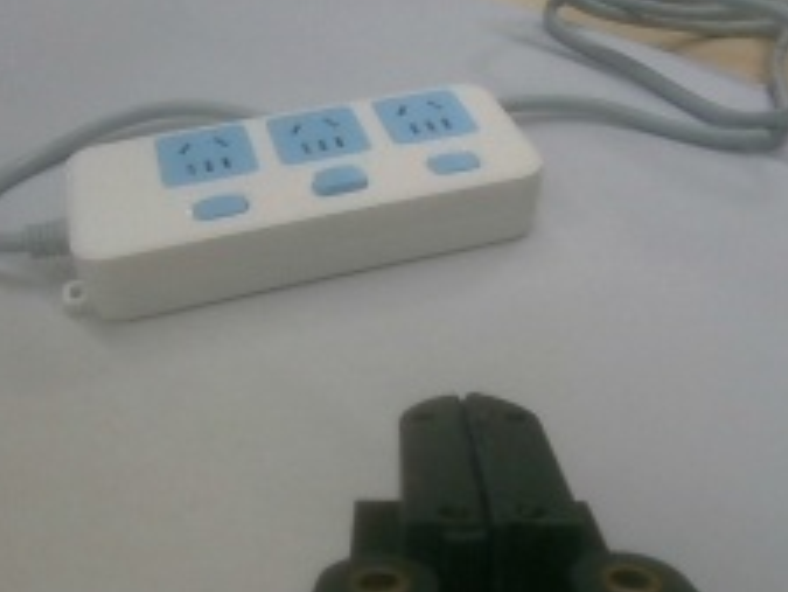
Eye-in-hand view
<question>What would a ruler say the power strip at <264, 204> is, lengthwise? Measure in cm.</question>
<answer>about 16.3 centimeters</answer>
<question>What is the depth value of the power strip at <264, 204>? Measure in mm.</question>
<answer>about 256 millimeters</answer>
